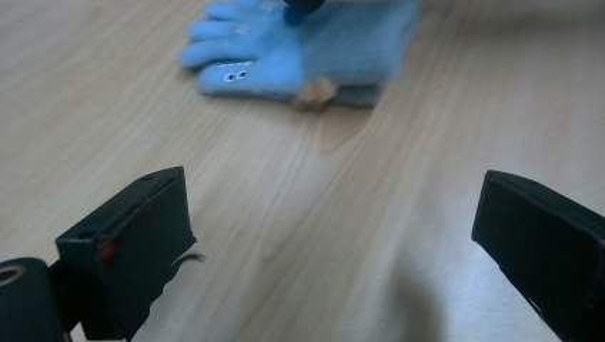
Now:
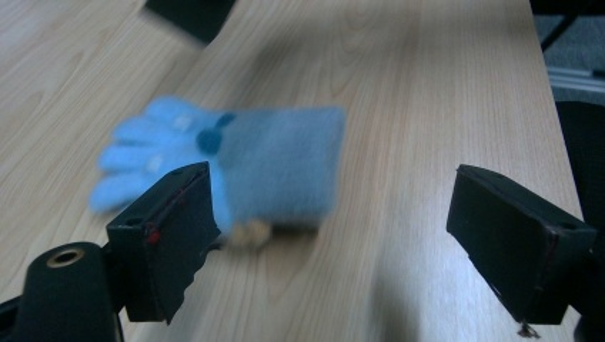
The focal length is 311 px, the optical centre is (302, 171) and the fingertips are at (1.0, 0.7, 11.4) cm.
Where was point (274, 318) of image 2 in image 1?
[325, 164]
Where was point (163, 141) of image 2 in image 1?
[249, 18]
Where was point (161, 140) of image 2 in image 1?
[248, 17]
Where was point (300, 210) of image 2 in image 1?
[366, 70]
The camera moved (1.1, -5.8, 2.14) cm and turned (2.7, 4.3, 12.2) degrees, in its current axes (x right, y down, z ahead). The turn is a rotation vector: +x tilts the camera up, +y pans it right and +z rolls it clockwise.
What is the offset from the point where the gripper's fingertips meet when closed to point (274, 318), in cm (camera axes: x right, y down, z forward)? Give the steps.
In image 1: (325, 164)
Lens distortion: small
With the camera's turn undone = (325, 164) rotated by (-2.7, -4.3, -12.2) degrees = (301, 176)
Shift in y = 176 − 318 = -142 px
Pixels from centre = 176 − 171 = 5 px
Depth = (focal length × move down − pixels from centre × move ahead) ÷ shift = (311 × (-5.8) − 5 × 2.14) ÷ (-142) = (-1803.8 − 10.7) ÷ (-142) = -1814.5 ÷ (-142) = 12.8 cm
Right of the camera = (x − centre x) × depth ÷ focal length = (274 − 302) × 12.8 ÷ 311 = -1.2 cm
Down from the camera = (y − centre y) × depth ÷ focal length = (318 − 171) × 12.8 ÷ 311 = 6.1 cm
From the fingertips = (right, down, depth) − fingertips = (-1.2, 6.1, 12.8) − (1.0, 0.7, 11.4) = (-2.2, 5.4, 1.4) cm
Would the fingertips close on that exact spot? no
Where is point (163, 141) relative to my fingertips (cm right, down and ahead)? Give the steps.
In image 1: (249, 18)
Lens distortion: small
With the camera's turn undone = (249, 18) rotated by (-2.7, -4.3, -12.2) degrees = (196, 50)
Shift in y = 50 − 141 = -91 px
Pixels from centre = 50 − 171 = -121 px
Depth = (focal length × move down − pixels from centre × move ahead) ÷ shift = (311 × (-5.8) − (-121) × 2.14) ÷ (-91) = (-1803.8 − (-258.94)) ÷ (-91) = -1544.86 ÷ (-91) = 17.0 cm
Right of the camera = (x − centre x) × depth ÷ focal length = (163 − 302) × 17.0 ÷ 311 = -7.6 cm
Down from the camera = (y − centre y) × depth ÷ focal length = (141 − 171) × 17.0 ÷ 311 = -1.6 cm
From the fingertips = (right, down, depth) − fingertips = (-7.6, -1.6, 17.0) − (1.0, 0.7, 11.4) = (-8.6, -2.3, 5.6) cm
Would the fingertips close on that exact spot? no
